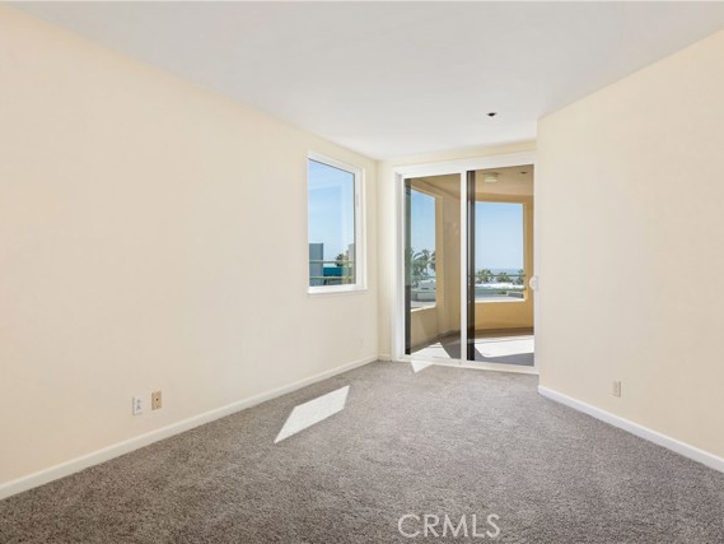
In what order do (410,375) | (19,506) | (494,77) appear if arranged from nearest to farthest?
(19,506) < (494,77) < (410,375)

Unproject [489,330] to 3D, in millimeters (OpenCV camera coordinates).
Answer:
(1377, 631, 5027)

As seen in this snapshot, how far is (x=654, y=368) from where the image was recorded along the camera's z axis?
285 centimetres

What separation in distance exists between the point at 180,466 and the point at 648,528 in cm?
227

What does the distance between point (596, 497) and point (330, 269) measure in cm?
318

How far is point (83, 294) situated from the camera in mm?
2548

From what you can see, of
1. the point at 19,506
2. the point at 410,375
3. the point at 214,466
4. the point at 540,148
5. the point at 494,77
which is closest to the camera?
the point at 19,506

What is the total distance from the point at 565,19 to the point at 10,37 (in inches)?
106

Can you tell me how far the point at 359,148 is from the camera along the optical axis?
192 inches

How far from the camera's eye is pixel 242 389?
11.8 ft

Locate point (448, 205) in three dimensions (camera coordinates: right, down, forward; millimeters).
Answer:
(965, -736, 5185)

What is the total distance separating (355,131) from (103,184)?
2279mm

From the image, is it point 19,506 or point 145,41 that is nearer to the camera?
point 19,506

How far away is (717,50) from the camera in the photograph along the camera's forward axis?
2.44m

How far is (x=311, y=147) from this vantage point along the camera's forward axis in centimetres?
436

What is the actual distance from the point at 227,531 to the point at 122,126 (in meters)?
2.23

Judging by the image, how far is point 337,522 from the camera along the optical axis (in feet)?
6.50

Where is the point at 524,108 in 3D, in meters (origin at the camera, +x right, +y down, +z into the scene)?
(1.28, -1.28, 3.65)

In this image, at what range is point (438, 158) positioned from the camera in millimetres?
5130

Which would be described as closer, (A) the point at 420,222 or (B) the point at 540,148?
(B) the point at 540,148

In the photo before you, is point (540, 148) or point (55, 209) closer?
point (55, 209)

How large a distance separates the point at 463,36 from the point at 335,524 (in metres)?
2.47

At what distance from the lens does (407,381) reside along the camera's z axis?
4436mm
